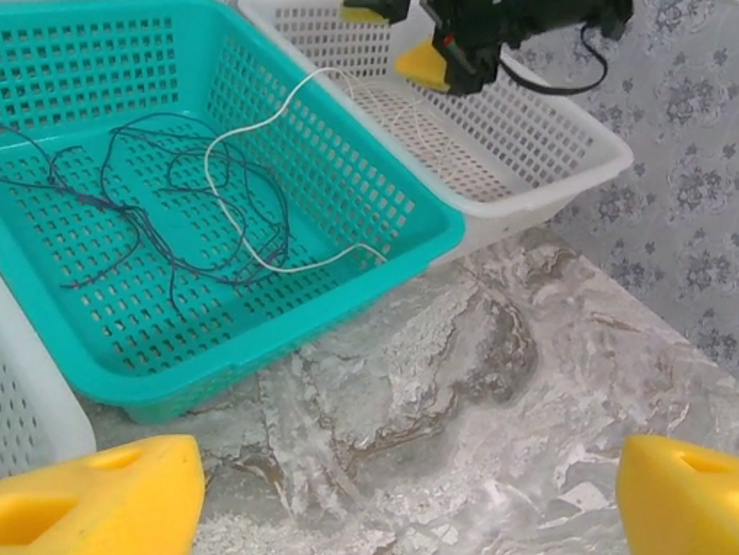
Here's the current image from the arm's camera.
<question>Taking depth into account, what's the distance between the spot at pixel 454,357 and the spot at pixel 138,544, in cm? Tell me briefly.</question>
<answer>They're about 38.2 centimeters apart.</answer>
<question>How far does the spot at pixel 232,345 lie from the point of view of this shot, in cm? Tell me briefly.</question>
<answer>About 28.0 centimeters.</answer>
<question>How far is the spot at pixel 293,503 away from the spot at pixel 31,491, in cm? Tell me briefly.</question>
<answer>Close to 28.8 centimeters.</answer>
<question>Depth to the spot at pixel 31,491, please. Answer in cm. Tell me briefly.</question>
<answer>7.5 centimeters, roughly.</answer>
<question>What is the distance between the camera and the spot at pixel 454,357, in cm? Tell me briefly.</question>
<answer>Maybe 44.6 centimeters.</answer>
